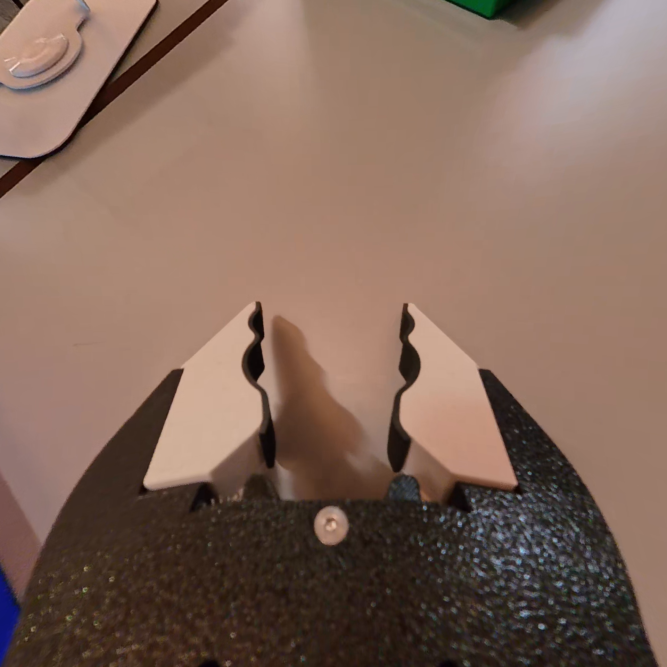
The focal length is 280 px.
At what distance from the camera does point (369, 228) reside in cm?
17.5

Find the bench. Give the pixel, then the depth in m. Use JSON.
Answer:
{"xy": [324, 180], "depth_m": 0.190}

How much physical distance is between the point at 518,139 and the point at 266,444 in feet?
0.756

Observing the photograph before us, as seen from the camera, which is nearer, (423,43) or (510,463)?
(510,463)

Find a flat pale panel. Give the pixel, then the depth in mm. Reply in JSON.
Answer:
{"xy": [68, 72], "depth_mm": 261}

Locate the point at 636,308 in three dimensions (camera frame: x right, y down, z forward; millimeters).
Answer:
(152, -13, 140)

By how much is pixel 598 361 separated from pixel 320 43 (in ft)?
1.004

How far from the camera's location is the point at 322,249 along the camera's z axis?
175 mm

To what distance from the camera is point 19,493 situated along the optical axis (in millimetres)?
153

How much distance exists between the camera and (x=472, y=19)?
0.711 ft

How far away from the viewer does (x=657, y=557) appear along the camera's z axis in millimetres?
112

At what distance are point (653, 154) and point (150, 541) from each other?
0.285 metres

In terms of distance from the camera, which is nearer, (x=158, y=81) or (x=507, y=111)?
(x=507, y=111)

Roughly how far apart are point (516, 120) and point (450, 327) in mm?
152

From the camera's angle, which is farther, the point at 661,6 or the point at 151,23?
the point at 151,23

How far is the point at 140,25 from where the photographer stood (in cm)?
27.5

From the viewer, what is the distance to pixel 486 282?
0.507 feet

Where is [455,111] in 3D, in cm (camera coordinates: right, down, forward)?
(8.4, -15.3, 19.3)

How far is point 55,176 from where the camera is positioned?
0.226 meters
